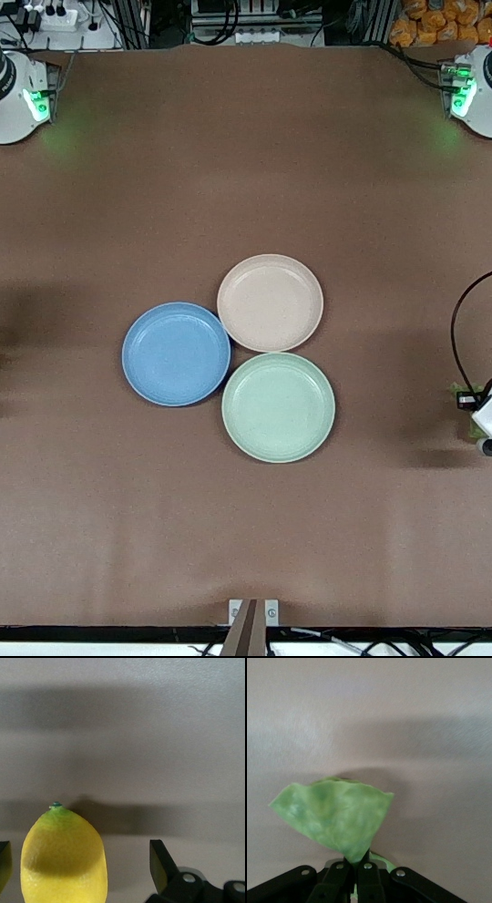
the lemon located at (63,853) left/right from fingers - Left 11 millimeters
